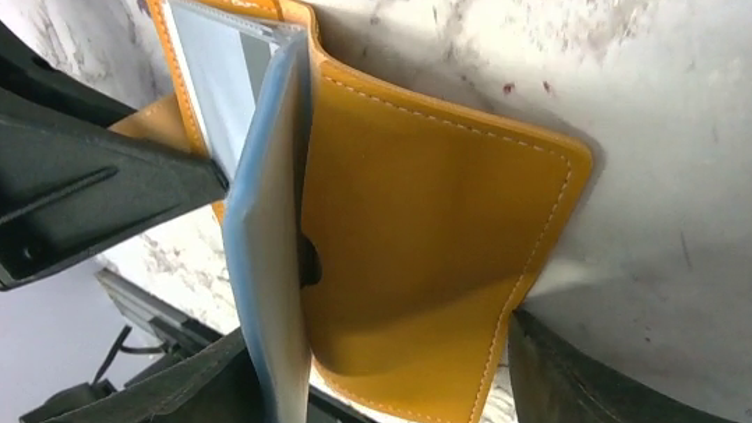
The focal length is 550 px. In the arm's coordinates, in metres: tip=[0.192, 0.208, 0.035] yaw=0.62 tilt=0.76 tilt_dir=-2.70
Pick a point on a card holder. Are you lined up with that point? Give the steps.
Card holder: pixel (438, 203)
Where the gripper would land, going straight down: (395, 324)
Error right in the picture ≈ 0.008 m
Error up in the picture ≈ 0.040 m
Picture right, in the arm's axes = (cos(yaw), sin(yaw)) = (cos(0.62), sin(0.62)) = (0.814, 0.581)
Picture up, in the arm's axes = (-sin(yaw), cos(yaw)) = (-0.581, 0.814)
Move = error right × picture right + error up × picture up = 0.008 × (0.814, 0.581) + 0.040 × (-0.581, 0.814) = (-0.017, 0.037) m
Target = tip + move = (0.192, 0.208) + (-0.017, 0.037) = (0.175, 0.245) m
Distance to move = √((-0.017)² + 0.037²) = 0.041 m
Lined up (within 0.02 m)? 0.041 ≥ 0.02, so no
